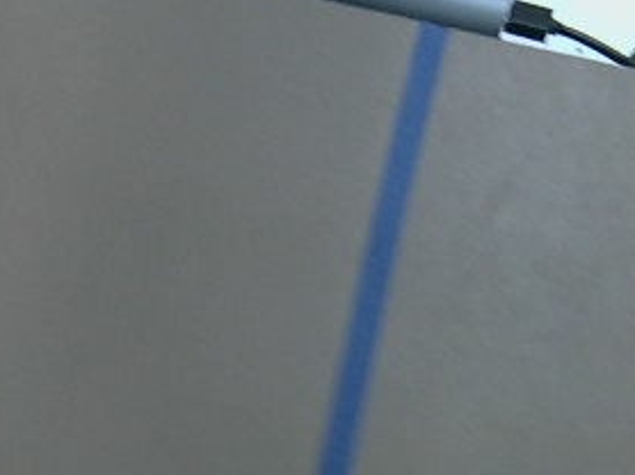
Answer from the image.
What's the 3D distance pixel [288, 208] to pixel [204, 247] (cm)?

3 cm

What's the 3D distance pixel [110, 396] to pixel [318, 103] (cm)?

11 cm

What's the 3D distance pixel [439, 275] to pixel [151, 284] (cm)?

9 cm

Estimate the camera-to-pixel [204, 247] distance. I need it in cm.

33 cm

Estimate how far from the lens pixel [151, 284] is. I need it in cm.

32 cm

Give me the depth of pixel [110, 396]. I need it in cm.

31 cm

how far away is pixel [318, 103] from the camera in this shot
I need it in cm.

34 cm

